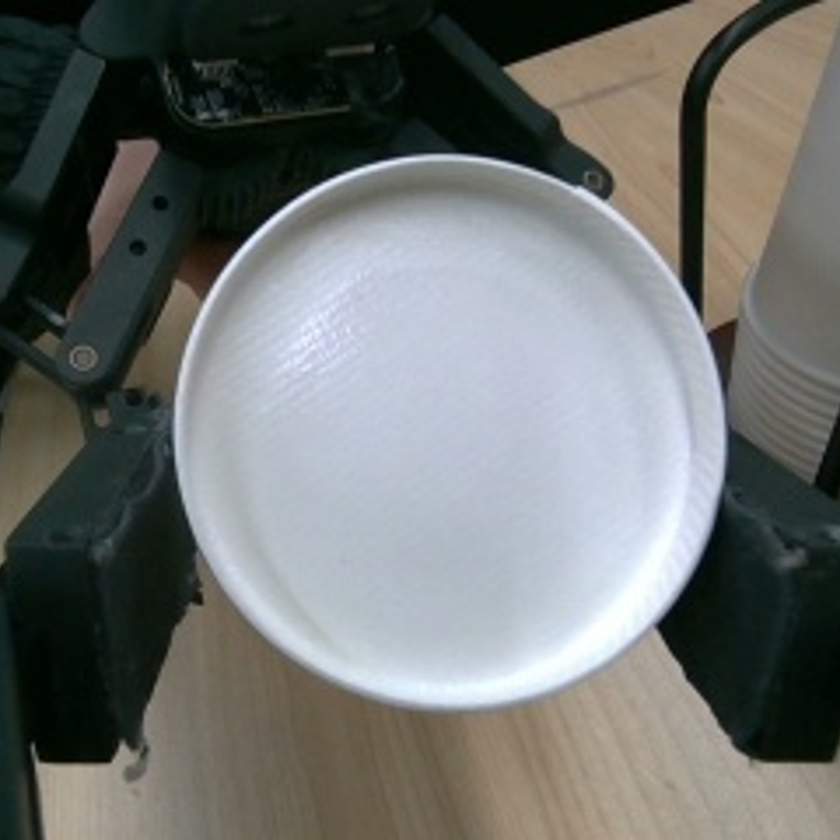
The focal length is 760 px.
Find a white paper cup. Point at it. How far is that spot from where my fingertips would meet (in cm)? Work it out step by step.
Where the fingertips would meet: at (405, 463), depth ≈ 11.2 cm
White paper cup: at (453, 432), depth ≈ 7.7 cm
Ahead = object depth - fingertip depth = 7.7 - 11.2 = -3.5 cm
Right of the fingertips ≈ 0.2 cm
Down from the fingertips ≈ -0.5 cm
Total distance = √(ahead² + right² + down²) = √((-3.5)² + 0.2² + (-0.5)²) = 3.5 cm
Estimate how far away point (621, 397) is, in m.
0.077
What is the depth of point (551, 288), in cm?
7.7
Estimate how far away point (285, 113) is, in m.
0.144
